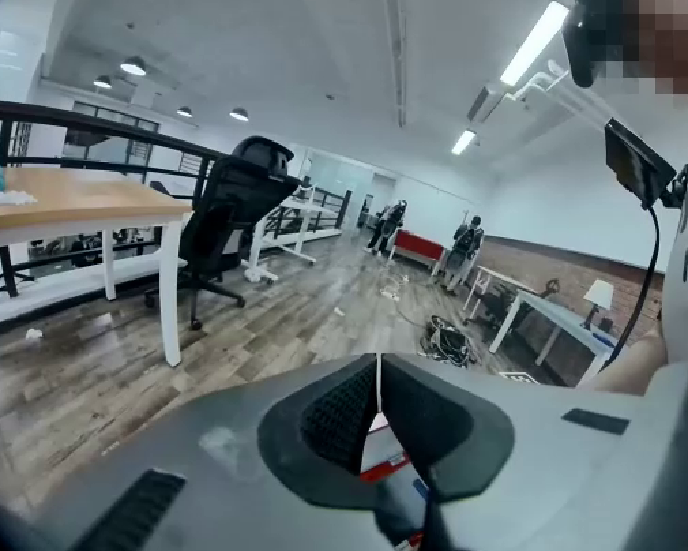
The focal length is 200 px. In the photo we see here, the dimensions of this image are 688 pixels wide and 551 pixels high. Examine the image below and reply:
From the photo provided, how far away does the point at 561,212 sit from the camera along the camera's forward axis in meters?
1.780

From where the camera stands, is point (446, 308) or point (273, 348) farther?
point (446, 308)

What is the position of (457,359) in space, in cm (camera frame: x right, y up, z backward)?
(91.9, -72.5, -152.1)

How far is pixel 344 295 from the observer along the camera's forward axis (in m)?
2.233

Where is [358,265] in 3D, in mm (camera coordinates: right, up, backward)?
(250, 171, -3470)

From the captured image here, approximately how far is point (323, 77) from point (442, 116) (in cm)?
262.6

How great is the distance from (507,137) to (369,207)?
3.727 metres

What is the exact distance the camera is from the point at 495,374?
4.942 ft

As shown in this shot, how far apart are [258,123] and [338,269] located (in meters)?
4.857

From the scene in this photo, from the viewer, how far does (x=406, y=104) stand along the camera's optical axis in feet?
10.824

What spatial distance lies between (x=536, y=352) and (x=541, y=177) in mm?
2816

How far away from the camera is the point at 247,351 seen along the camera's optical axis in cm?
113.3

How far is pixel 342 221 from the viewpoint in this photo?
5.390 m

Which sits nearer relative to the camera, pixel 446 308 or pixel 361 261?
pixel 446 308

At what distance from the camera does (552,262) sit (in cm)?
193.1

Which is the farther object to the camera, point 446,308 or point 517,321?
point 446,308

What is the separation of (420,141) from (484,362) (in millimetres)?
4955

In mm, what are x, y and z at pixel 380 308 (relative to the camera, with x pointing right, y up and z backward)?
(388, -363, -2183)

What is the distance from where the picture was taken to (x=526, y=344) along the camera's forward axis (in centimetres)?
204.5

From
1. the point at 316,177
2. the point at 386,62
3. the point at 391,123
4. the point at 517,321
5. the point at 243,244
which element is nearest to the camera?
the point at 243,244

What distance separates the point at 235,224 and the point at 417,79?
375.9 cm

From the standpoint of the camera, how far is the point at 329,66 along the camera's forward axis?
273.0 centimetres

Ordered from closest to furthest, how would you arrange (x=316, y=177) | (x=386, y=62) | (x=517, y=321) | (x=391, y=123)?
(x=517, y=321) < (x=386, y=62) < (x=391, y=123) < (x=316, y=177)
